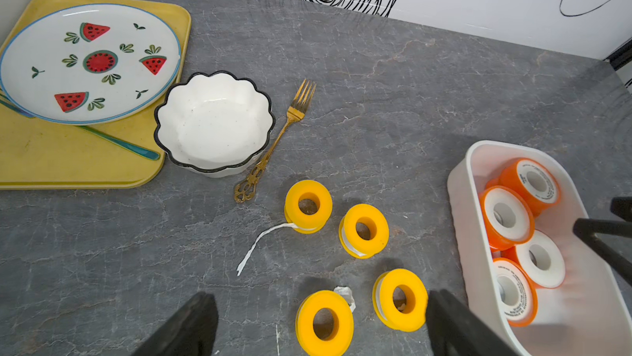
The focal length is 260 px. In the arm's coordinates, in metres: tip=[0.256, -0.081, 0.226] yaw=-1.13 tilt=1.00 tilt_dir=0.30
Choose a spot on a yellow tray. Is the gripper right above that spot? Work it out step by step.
Yellow tray: at (28, 159)
Where the gripper would land: (278, 309)
Gap right in the picture: about -0.297 m
Gap up in the picture: about 0.141 m
Picture right, in the arm's axes = (cos(yaw), sin(yaw)) = (cos(-1.13), sin(-1.13)) = (0.427, -0.904)
Picture up, in the arm's axes = (-sin(yaw), cos(yaw)) = (0.904, 0.427)
Move = gap right * picture right + gap up * picture up = -0.297 * (0.427, -0.904) + 0.141 * (0.904, 0.427) = (0.001, 0.329) m
New position = tip + move = (0.256, -0.081) + (0.001, 0.329) = (0.257, 0.248) m
Distance to move = sqrt(0.001^2 + 0.329^2) = 0.329 m
Lined up (within 0.02 m)? 0.329 >= 0.02, so no
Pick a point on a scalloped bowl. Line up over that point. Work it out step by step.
Scalloped bowl: at (214, 123)
Where the gripper would land: (278, 309)
Gap right in the picture: about -0.104 m
Gap up in the picture: about 0.208 m
Picture right, in the arm's axes = (cos(yaw), sin(yaw)) = (cos(-1.13), sin(-1.13)) = (0.427, -0.904)
Picture up, in the arm's axes = (-sin(yaw), cos(yaw)) = (0.904, 0.427)
Move = gap right * picture right + gap up * picture up = -0.104 * (0.427, -0.904) + 0.208 * (0.904, 0.427) = (0.144, 0.183) m
New position = tip + move = (0.256, -0.081) + (0.144, 0.183) = (0.400, 0.102) m
Distance to move = sqrt(0.144^2 + 0.183^2) = 0.233 m
Lined up before the move (within 0.02 m)? 0.233 >= 0.02, so no
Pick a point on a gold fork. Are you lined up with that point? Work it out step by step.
Gold fork: at (297, 114)
Where the gripper would land: (278, 309)
Gap right in the picture: about 0.010 m
Gap up in the picture: about 0.244 m
Picture right, in the arm's axes = (cos(yaw), sin(yaw)) = (cos(-1.13), sin(-1.13)) = (0.427, -0.904)
Picture up, in the arm's axes = (-sin(yaw), cos(yaw)) = (0.904, 0.427)
Move = gap right * picture right + gap up * picture up = 0.010 * (0.427, -0.904) + 0.244 * (0.904, 0.427) = (0.225, 0.095) m
New position = tip + move = (0.256, -0.081) + (0.225, 0.095) = (0.481, 0.014) m
Distance to move = sqrt(0.225^2 + 0.095^2) = 0.244 m
Lined up (within 0.02 m)? 0.244 >= 0.02, so no
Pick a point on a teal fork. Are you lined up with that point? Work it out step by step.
Teal fork: at (122, 143)
Where the gripper would land: (278, 309)
Gap right in the picture: about -0.207 m
Gap up in the picture: about 0.170 m
Picture right, in the arm's axes = (cos(yaw), sin(yaw)) = (cos(-1.13), sin(-1.13)) = (0.427, -0.904)
Picture up, in the arm's axes = (-sin(yaw), cos(yaw)) = (0.904, 0.427)
Move = gap right * picture right + gap up * picture up = -0.207 * (0.427, -0.904) + 0.170 * (0.904, 0.427) = (0.065, 0.260) m
New position = tip + move = (0.256, -0.081) + (0.065, 0.260) = (0.321, 0.179) m
Distance to move = sqrt(0.065^2 + 0.260^2) = 0.268 m
Lined up (within 0.02 m)? 0.268 >= 0.02, so no
